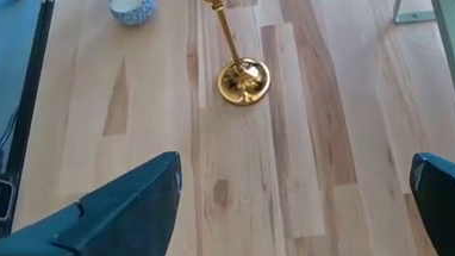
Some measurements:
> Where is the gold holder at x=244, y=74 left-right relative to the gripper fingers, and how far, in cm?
4.0 cm to the left.
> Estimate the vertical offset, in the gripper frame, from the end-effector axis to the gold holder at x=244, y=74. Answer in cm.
8.4 cm down.
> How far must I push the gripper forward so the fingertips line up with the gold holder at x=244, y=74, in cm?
Approx. 37.2 cm.
